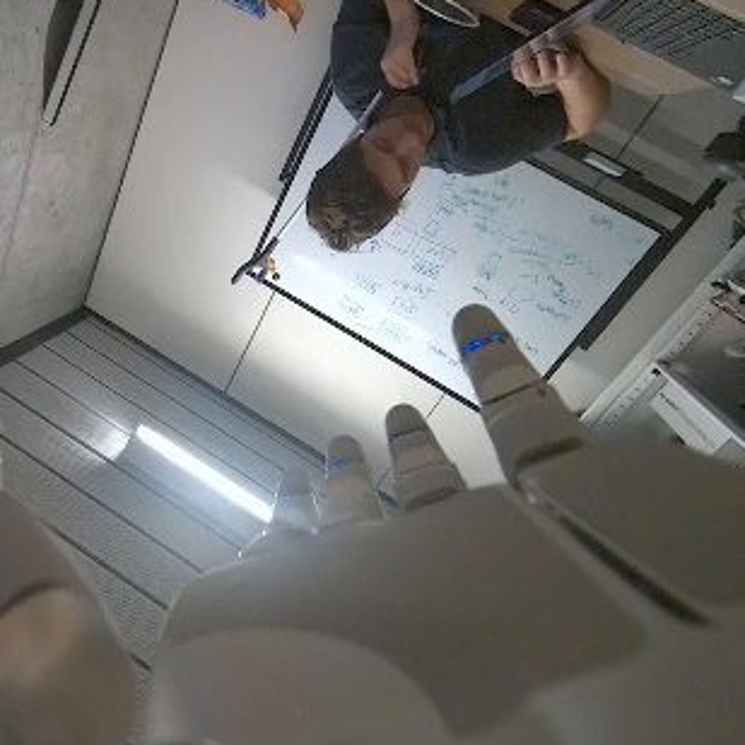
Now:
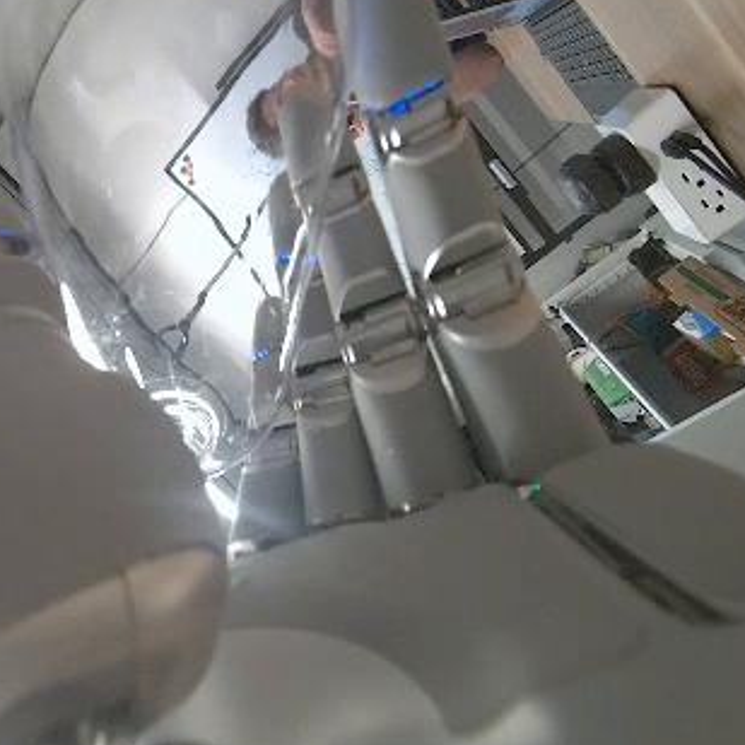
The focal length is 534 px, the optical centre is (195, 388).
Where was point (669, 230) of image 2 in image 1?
out of view
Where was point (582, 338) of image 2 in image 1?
out of view
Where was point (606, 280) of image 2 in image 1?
out of view
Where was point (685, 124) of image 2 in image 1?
out of view
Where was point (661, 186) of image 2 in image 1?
out of view
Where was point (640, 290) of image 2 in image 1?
out of view
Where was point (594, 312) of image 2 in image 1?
out of view
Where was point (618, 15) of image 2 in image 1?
out of view
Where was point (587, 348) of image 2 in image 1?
out of view
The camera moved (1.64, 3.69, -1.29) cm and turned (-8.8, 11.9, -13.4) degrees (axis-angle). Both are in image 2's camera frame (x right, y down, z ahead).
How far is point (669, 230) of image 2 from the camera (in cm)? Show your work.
Same point in image 1: out of view, so can't triangulate
Estimated depth ≈ 178.1 cm
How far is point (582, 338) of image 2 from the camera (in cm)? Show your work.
Same point in image 1: out of view, so can't triangulate
Estimated depth ≈ 184.5 cm
